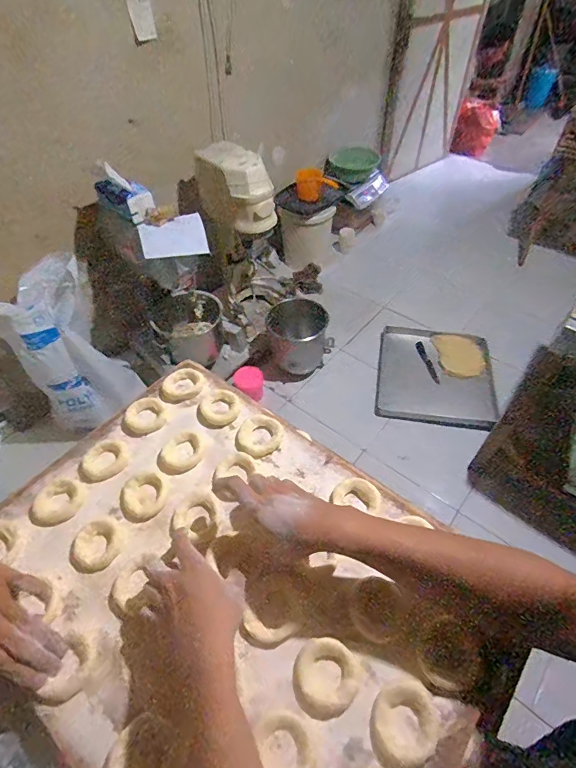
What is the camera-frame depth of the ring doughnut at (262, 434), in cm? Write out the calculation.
Edge pixels: (235, 436), (283, 436)
Actual span across the view: about 6.8 cm
Span in the image = 283 - 235 = 48 px
Focal length: about 410 px
Depth = focal length * actual span / span in the image = 410 * 6.8 / 48 = 58.1 cm
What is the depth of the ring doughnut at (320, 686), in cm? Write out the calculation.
Edge pixels: (327, 637), (327, 720)
Actual span across the view: about 8.3 cm
Span in the image = 720 - 637 = 83 px
Depth = focal length * actual span / span in the image = 410 * 8.3 / 83 = 41.0 cm
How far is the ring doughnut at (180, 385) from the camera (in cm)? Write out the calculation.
Edge pixels: (162, 399), (201, 373)
Actual span across the view: about 7.5 cm
Span in the image = sqrt((201 - 162)^2 + (399 - 373)^2) = 47 px
Depth = focal length * actual span / span in the image = 410 * 7.5 / 47 = 65.4 cm
